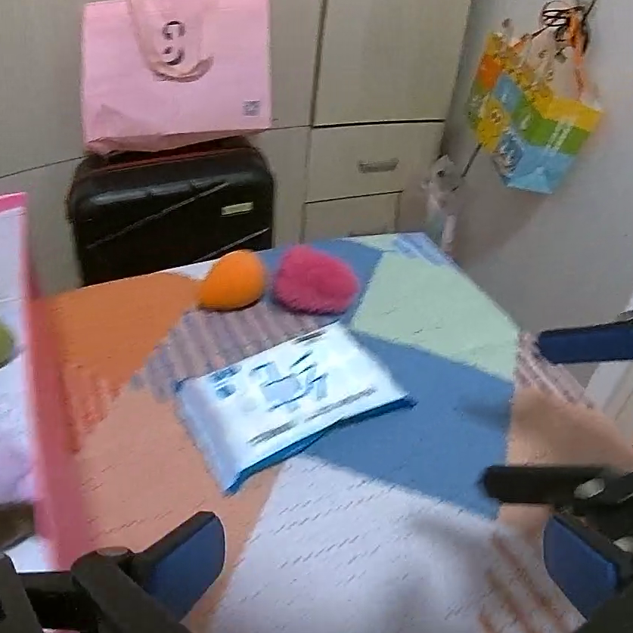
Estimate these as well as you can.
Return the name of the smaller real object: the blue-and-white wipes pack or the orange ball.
The orange ball.

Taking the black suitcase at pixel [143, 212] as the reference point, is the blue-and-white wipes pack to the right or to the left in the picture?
Right.

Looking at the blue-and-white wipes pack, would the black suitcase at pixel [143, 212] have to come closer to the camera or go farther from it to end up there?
Closer.

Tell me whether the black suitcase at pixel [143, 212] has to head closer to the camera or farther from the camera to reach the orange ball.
Closer.

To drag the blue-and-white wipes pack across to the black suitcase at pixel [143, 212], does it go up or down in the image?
Up.

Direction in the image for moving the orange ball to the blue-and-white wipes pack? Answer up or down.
Down.

